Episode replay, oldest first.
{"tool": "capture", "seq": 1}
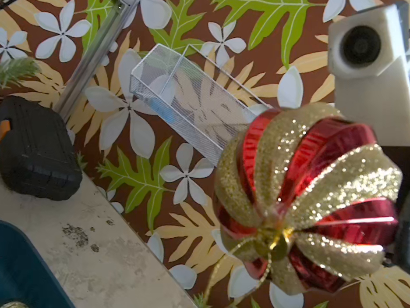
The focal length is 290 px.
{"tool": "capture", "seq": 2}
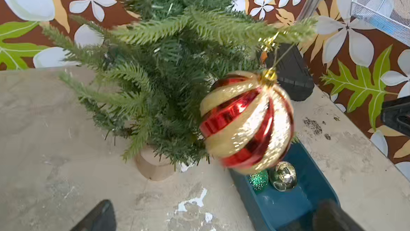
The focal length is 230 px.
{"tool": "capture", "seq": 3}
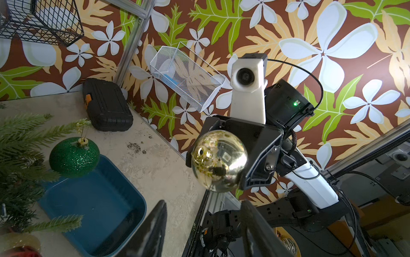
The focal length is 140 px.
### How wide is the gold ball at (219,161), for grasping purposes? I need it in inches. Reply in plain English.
I'd estimate 1.9 in.

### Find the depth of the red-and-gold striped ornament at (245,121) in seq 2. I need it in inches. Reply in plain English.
6.1 in.

